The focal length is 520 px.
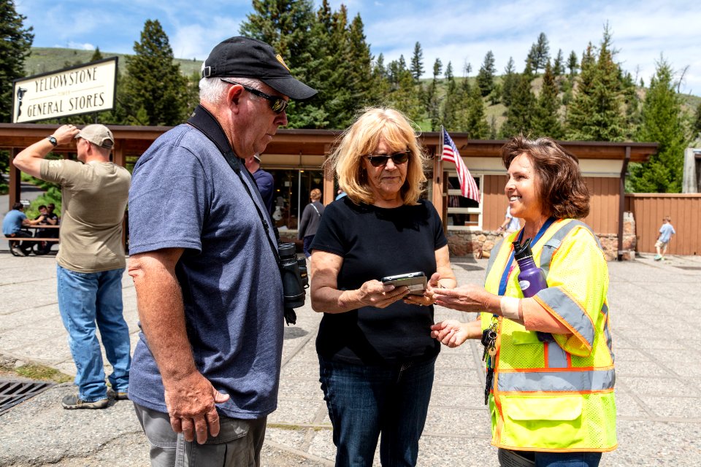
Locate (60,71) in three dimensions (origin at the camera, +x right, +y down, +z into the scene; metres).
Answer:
(-6.98, -3.89, 12.50)

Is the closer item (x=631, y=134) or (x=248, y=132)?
(x=248, y=132)

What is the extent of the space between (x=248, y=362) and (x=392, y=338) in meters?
0.74

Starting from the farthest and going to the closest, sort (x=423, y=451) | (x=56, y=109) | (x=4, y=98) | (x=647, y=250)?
(x=4, y=98)
(x=647, y=250)
(x=56, y=109)
(x=423, y=451)

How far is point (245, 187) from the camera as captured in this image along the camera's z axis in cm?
167

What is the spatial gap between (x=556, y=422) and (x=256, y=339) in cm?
106

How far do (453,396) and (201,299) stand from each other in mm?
3198

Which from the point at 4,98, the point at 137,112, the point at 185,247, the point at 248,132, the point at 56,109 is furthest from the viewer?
the point at 137,112

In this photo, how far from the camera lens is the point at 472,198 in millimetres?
11555

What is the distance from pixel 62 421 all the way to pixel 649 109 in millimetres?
36882

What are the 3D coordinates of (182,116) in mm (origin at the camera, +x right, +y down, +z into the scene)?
(-17610, -12316, 54594)

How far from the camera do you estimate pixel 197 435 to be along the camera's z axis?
1.49 m

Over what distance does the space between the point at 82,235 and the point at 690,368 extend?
5603 mm

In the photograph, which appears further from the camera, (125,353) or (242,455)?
(125,353)

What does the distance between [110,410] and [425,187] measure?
283 cm

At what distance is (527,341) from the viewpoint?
73.4 inches

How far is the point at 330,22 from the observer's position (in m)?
49.8

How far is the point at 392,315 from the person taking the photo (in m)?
2.17

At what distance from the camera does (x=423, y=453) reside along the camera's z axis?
127 inches

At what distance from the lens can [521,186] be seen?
2.03 meters

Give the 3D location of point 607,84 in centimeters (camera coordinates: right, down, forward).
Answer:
(2038, -1182, 4112)

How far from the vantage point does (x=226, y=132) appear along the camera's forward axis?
5.61 feet
